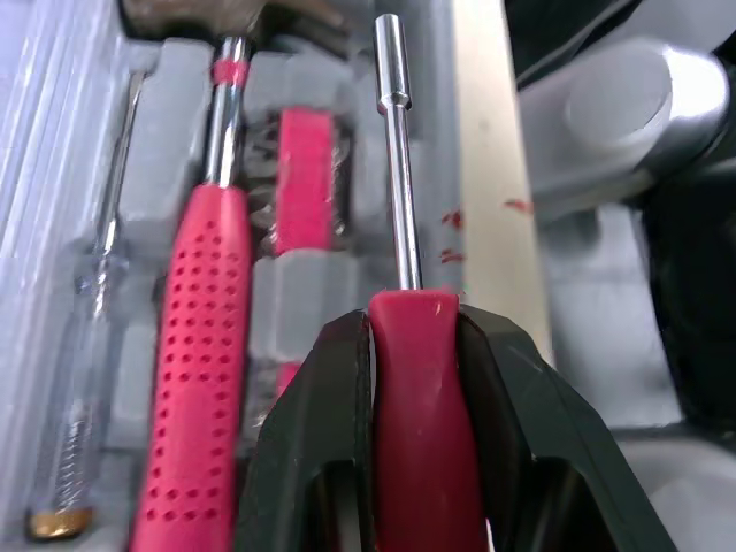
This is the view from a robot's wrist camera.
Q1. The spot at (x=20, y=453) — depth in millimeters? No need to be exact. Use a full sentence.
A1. Along the camera's viewing axis, the spot at (x=20, y=453) is 103 millimeters out.

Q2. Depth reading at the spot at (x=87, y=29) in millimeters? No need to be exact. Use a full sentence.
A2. The spot at (x=87, y=29) appears at a camera distance of 136 millimeters.

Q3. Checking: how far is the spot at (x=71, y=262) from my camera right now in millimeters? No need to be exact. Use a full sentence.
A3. Looking through the camera, the spot at (x=71, y=262) is about 117 millimeters away.

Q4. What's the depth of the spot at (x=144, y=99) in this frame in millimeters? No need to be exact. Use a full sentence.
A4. From the viewpoint of this photo, the spot at (x=144, y=99) is 133 millimeters away.

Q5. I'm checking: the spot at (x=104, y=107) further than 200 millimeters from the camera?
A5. Nope.

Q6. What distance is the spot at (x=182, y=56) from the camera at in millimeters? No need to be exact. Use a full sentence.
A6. The distance between the camera and the spot at (x=182, y=56) comes out to 140 millimeters.

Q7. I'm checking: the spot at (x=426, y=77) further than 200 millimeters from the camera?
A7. Nope.

